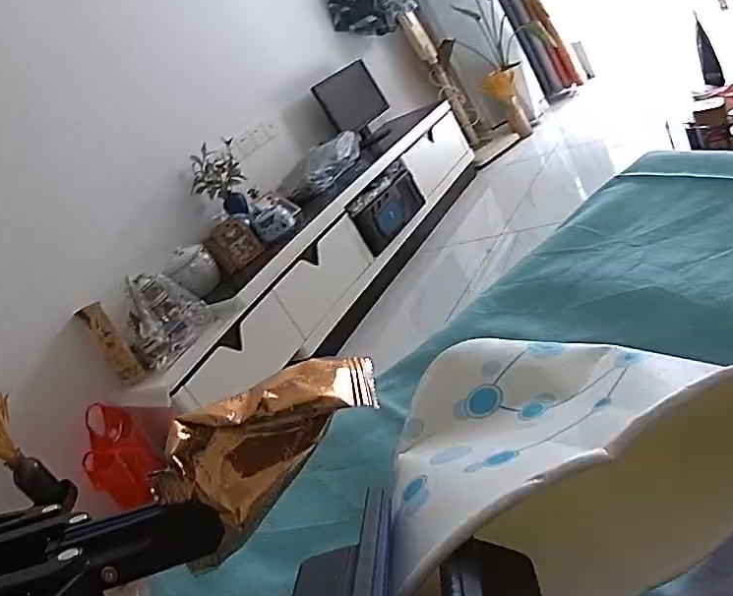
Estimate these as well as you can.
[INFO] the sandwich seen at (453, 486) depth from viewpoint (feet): Not found.
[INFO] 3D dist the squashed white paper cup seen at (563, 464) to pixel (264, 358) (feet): 5.5
